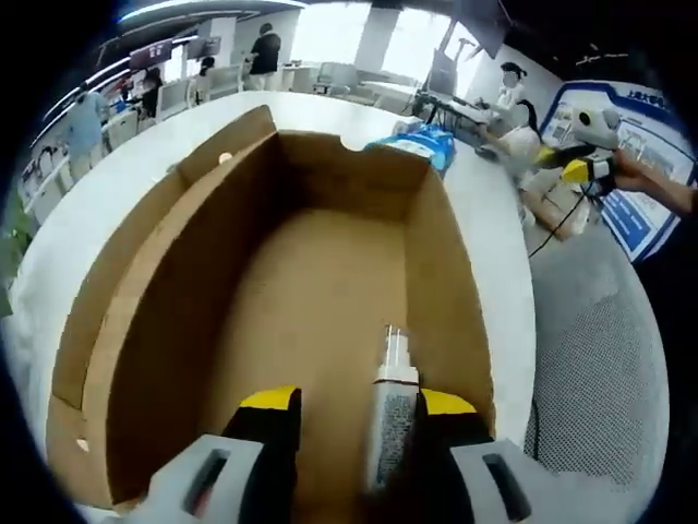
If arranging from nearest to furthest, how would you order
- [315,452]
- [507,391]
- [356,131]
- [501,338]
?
1. [315,452]
2. [507,391]
3. [501,338]
4. [356,131]

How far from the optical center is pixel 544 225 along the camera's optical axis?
720mm

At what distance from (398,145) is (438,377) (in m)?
0.342

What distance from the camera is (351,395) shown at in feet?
0.478

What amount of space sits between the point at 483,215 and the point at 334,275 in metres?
0.282

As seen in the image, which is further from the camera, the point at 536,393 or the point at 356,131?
the point at 356,131

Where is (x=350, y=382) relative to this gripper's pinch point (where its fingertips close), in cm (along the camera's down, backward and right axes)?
(1.8, -2.6, -0.3)

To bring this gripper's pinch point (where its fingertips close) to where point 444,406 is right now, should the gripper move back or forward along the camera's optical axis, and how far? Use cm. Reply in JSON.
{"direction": "back", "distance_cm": 4.0}

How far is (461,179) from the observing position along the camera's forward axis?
0.393m

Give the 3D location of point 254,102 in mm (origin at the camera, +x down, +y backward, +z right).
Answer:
(-614, -533, -352)

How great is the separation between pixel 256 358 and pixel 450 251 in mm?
149

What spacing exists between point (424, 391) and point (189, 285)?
5.50 inches

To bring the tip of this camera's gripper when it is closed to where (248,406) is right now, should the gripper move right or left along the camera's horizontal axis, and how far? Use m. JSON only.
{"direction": "left", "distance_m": 0.042}

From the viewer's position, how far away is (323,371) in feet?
0.498

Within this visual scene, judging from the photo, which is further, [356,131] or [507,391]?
[356,131]

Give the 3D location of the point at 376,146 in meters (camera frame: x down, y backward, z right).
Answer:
(-0.125, -0.182, 0.016)

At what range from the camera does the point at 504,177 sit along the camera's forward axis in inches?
19.97

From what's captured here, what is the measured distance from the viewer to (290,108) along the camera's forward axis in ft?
1.635

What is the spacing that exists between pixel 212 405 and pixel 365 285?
0.157m

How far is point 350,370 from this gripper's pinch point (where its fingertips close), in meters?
0.033

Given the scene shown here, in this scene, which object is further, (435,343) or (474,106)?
(474,106)

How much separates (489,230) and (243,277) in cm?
33.1

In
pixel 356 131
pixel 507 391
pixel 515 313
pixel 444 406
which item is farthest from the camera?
pixel 356 131

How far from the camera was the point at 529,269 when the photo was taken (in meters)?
0.280

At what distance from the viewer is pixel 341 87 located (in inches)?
77.78

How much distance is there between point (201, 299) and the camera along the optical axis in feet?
0.397

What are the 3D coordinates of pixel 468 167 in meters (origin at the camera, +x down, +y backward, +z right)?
(-0.278, -0.454, 0.261)
